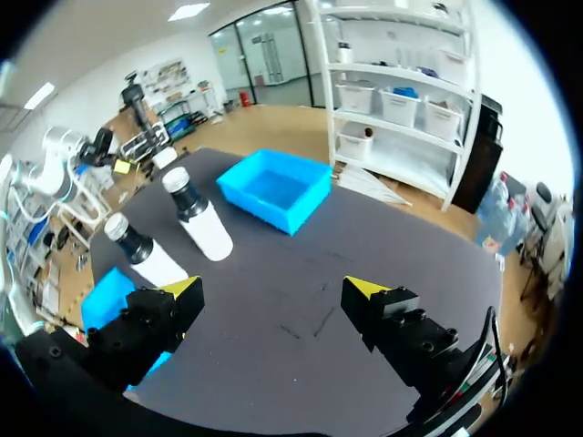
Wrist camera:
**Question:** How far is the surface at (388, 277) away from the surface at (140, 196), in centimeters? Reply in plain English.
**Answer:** Estimated: 85.7 cm.

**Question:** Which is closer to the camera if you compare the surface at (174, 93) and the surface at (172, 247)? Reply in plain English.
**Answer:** Going with the surface at (172, 247).

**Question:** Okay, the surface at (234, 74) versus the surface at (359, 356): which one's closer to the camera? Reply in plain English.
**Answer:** The surface at (359, 356) is nearer the lens.

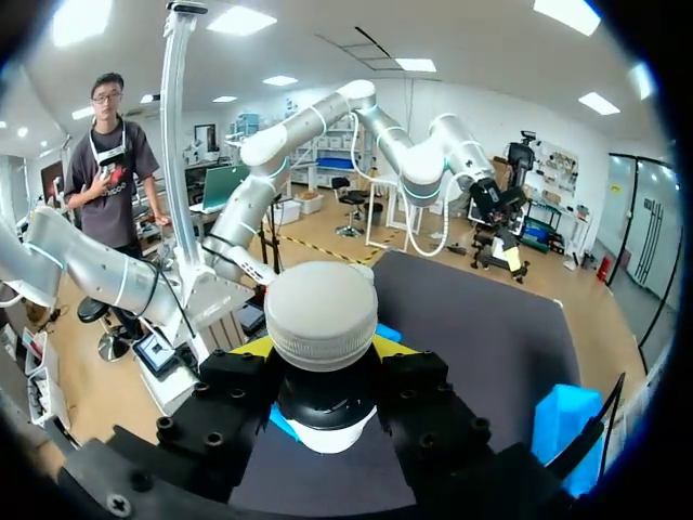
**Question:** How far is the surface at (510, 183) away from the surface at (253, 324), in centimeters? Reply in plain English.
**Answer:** Estimated: 278.8 cm.

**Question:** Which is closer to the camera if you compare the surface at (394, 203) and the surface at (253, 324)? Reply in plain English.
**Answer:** Going with the surface at (253, 324).

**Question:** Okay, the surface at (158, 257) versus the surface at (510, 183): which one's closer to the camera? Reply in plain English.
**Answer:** The surface at (158, 257) is nearer the lens.

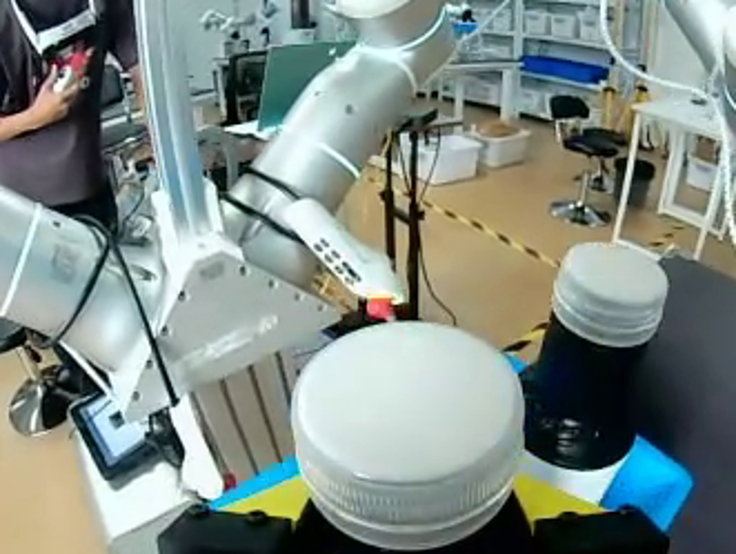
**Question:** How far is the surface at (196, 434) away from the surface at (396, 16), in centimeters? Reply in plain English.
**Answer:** Estimated: 50.9 cm.

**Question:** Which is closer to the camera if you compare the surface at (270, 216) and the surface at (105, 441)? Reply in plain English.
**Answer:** Going with the surface at (270, 216).

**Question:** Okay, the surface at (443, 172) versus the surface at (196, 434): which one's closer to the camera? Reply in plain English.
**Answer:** The surface at (196, 434) is nearer the lens.

